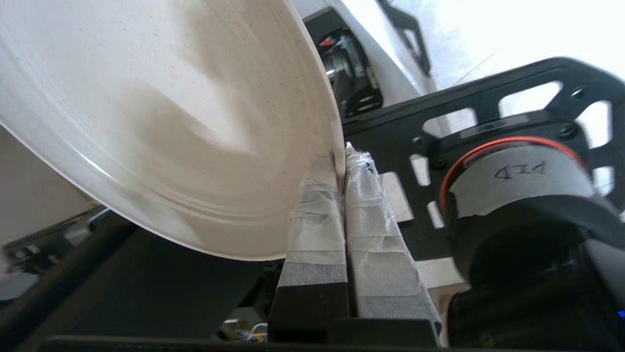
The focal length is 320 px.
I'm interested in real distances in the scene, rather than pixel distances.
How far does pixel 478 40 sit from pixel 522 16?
0.12 meters

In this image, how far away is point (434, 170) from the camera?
243 millimetres

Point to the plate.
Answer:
(171, 122)

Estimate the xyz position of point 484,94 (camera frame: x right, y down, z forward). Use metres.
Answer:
(0.117, -0.057, 0.217)

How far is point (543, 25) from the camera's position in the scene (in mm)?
855

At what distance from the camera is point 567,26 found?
2.770ft

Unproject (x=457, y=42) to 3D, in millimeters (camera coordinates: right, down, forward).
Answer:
(424, -401, 935)

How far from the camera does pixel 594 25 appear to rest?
83.0 centimetres

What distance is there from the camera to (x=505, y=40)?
35.43 inches

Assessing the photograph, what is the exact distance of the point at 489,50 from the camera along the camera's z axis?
92.7cm

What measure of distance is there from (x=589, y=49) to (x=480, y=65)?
0.27 meters

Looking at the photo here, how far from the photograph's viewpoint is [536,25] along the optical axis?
859 mm

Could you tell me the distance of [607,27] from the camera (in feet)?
2.71
